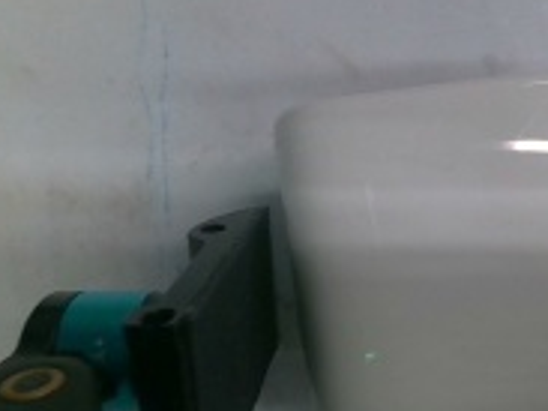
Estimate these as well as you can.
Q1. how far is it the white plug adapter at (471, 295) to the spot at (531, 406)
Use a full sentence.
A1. A straight line from the white plug adapter at (471, 295) to the spot at (531, 406) would be 1.5 cm long.

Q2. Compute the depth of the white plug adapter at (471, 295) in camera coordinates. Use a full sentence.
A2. The photo places the white plug adapter at (471, 295) at a depth of 7.3 cm.

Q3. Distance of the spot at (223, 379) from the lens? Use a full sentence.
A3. The spot at (223, 379) has a depth from the camera of 7.4 cm.

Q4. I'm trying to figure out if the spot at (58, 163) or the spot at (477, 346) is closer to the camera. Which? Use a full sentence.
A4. Between the spot at (58, 163) and the spot at (477, 346), the one closer to the camera is the spot at (477, 346).

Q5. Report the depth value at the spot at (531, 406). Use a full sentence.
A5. The camera is separated from the spot at (531, 406) by 7.2 cm.

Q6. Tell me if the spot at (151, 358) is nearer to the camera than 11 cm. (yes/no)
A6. Yes

